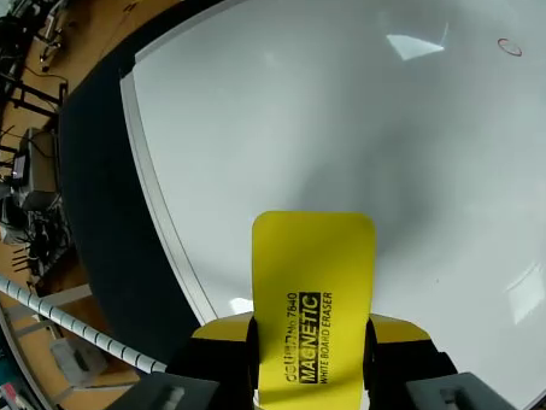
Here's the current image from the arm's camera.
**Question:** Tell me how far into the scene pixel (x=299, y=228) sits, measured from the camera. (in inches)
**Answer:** The estimated depth of pixel (x=299, y=228) from the camera is 3.7 in.

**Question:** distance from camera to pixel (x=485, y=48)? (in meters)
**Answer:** The range from the camera to pixel (x=485, y=48) is 0.142 m.

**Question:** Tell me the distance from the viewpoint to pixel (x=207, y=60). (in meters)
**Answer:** From the lens, pixel (x=207, y=60) is about 0.188 m away.

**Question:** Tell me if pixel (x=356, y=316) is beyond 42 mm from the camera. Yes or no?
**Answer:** Yes

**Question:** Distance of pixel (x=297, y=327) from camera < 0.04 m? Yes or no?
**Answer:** No

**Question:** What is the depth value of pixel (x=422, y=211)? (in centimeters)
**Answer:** Pixel (x=422, y=211) sits 15.4 cm from the camera.

